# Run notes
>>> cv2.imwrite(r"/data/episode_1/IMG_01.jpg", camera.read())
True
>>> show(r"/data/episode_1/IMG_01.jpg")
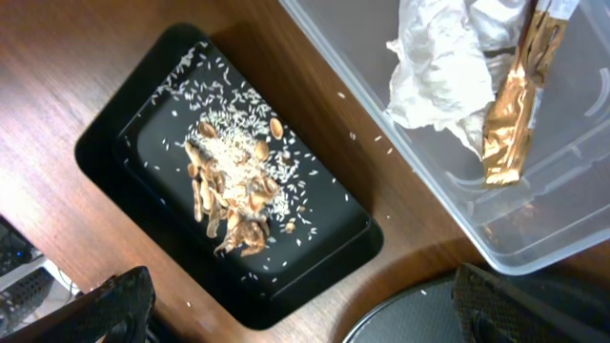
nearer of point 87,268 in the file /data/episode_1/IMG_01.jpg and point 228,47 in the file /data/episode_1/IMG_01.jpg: point 228,47 in the file /data/episode_1/IMG_01.jpg
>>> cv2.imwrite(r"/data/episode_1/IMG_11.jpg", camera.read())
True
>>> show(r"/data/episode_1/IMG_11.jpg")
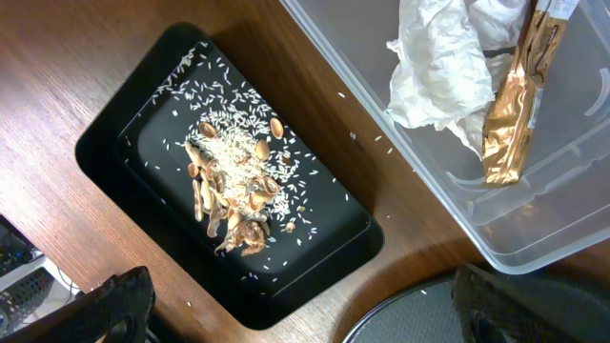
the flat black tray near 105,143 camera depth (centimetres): 32.4
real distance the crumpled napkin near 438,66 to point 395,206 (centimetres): 14.2
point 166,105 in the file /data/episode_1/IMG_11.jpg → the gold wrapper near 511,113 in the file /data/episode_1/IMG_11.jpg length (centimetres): 31.2
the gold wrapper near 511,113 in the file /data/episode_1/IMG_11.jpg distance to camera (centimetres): 23.8
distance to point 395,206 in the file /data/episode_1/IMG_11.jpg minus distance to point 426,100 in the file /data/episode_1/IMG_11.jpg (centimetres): 7.8
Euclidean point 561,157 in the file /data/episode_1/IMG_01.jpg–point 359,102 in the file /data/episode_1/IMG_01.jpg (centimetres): 18.8
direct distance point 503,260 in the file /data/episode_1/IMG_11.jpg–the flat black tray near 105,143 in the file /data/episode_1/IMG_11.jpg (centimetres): 37.5
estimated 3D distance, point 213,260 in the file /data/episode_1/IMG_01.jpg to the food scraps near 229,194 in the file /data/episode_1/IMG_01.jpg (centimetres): 8.8
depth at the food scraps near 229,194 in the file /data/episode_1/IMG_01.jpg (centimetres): 32.2
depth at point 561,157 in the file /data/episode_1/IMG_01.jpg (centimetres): 27.6
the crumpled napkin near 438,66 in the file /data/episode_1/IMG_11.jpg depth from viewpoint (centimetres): 23.0
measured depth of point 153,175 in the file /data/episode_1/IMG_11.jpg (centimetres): 34.0
